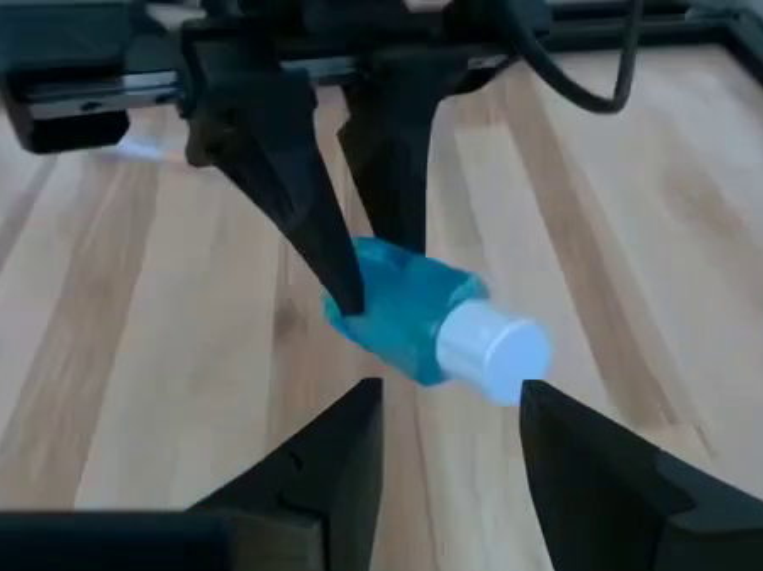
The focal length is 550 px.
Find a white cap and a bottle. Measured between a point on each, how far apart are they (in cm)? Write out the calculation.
White cap: pixel (492, 344), depth ≈ 13.5 cm
Bottle: pixel (431, 327), depth ≈ 15.1 cm
Offset in the image plane ≈ 1.4 cm
Depth offset = 15.1 - 13.5 = 1.6 cm
Total distance = √(offset in the image plane² + depth offset²) = √(1.4² + 1.6²) = 2.1 cm
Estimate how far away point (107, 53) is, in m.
0.132
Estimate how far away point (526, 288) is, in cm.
33.0
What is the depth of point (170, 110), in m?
0.464
